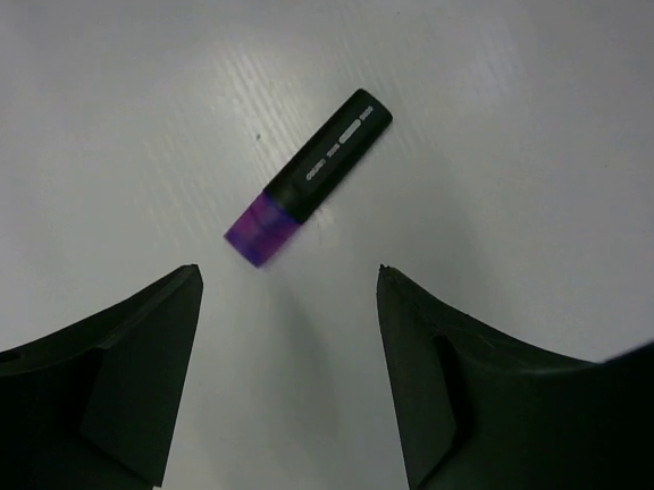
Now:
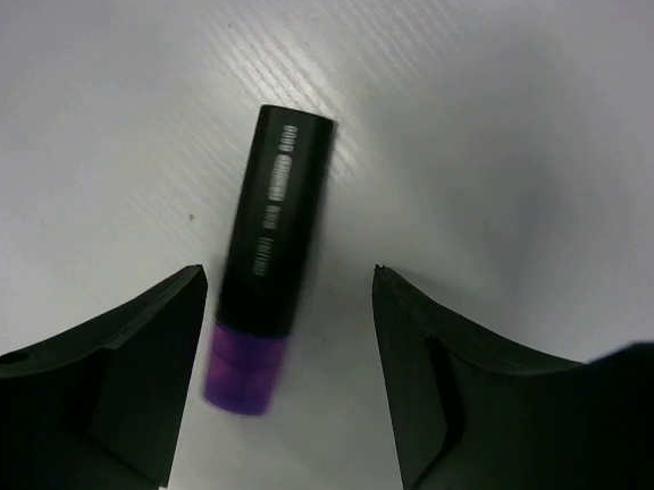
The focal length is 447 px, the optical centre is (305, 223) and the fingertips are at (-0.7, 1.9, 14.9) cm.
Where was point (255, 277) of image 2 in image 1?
[305, 179]
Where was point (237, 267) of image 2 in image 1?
[294, 167]
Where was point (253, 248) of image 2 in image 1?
[313, 163]
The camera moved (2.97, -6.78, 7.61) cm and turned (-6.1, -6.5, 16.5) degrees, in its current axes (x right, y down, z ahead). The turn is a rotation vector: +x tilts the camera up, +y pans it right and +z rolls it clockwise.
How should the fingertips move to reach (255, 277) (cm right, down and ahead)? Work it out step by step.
Match in image 1: (305, 179)
Lens distortion: small
With the camera's turn undone = (305, 179) rotated by (6.1, 6.5, -16.5) degrees = (336, 125)
Parallax in y = 125 - 277 = -152 px
Pixels from centre = 125 - 223 = -98 px
Depth = (focal length * move down - pixels from centre * move ahead) / parallax = (447 * (-6.78) - (-98) * 7.61) / (-152) = (-3030.66 - (-745.78)) / (-152) = -2284.88 / (-152) = 15.0 cm
Right of the camera = (x - centre x) * depth / focal length = (255 - 305) * 15.0 / 447 = -1.7 cm
Down from the camera = (y - centre y) * depth / focal length = (277 - 223) * 15.0 / 447 = 1.8 cm
Offset = (right, down, depth) - fingertips = (-1.7, 1.8, 15.0) - (-0.7, 1.9, 14.9) = (-1.0, -0.1, 0.1) cm
Between the fingers? yes
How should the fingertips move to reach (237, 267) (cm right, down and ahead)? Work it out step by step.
Match in image 1: (294, 167)
Lens distortion: small
With the camera's turn undone = (294, 167) rotated by (6.1, 6.5, -16.5) degrees = (322, 117)
Parallax in y = 117 - 267 = -150 px
Pixels from centre = 117 - 223 = -106 px
Depth = (focal length * move down - pixels from centre * move ahead) / parallax = (447 * (-6.78) - (-106) * 7.61) / (-150) = (-3030.66 - (-806.66)) / (-150) = -2224 / (-150) = 14.8 cm
Right of the camera = (x - centre x) * depth / focal length = (237 - 305) * 14.8 / 447 = -2.3 cm
Down from the camera = (y - centre y) * depth / focal length = (267 - 223) * 14.8 / 447 = 1.5 cm
Offset = (right, down, depth) - fingertips = (-2.3, 1.5, 14.8) - (-0.7, 1.9, 14.9) = (-1.6, -0.4, -0.1) cm
Between the fingers? yes
